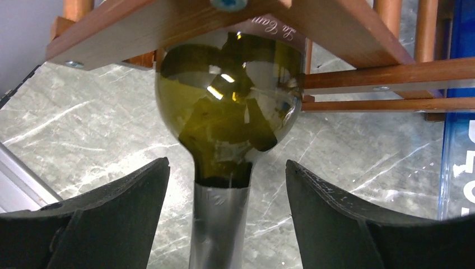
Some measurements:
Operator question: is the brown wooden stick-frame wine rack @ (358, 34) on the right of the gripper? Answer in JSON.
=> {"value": true}
